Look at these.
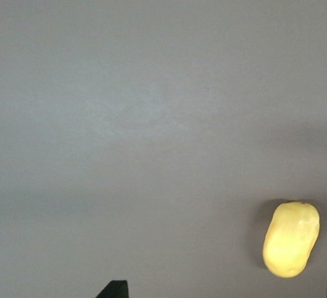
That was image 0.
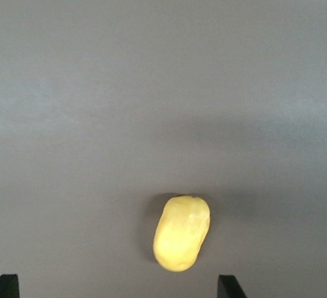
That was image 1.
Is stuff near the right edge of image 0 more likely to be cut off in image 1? no
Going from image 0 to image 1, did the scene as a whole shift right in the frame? no
